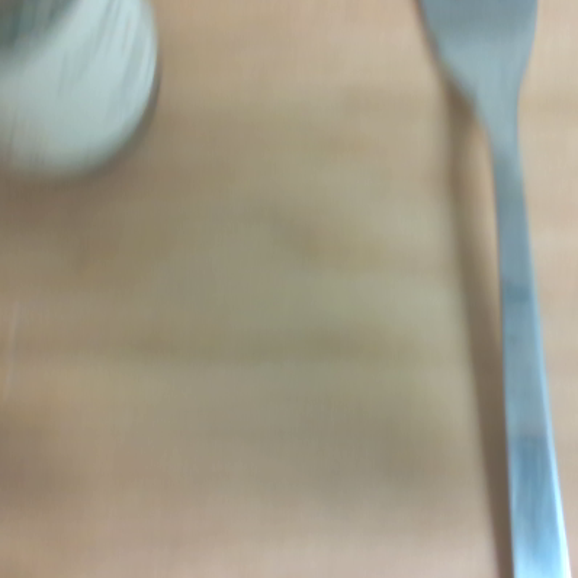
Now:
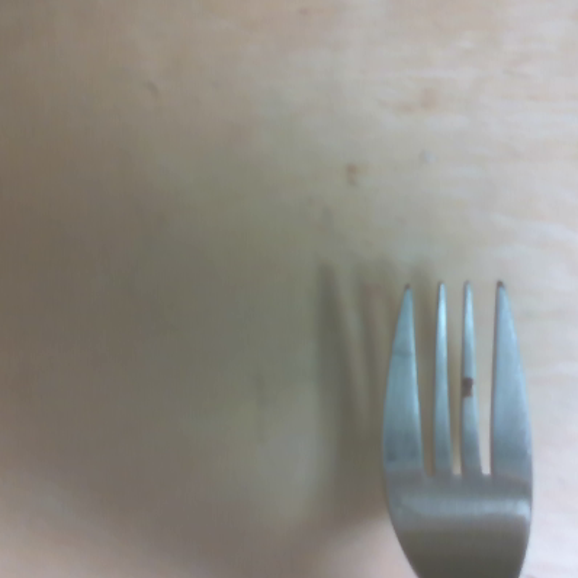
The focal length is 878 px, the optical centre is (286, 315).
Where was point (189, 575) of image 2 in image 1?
out of view
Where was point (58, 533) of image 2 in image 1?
out of view
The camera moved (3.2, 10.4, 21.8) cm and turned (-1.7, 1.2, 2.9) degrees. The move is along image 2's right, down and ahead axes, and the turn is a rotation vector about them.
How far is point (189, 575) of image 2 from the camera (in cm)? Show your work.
In image 1: out of view, so can't triangulate
Depth by eye ~ 17.7 cm
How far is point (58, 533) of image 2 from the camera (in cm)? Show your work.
In image 1: out of view, so can't triangulate
Depth by eye ~ 17.7 cm
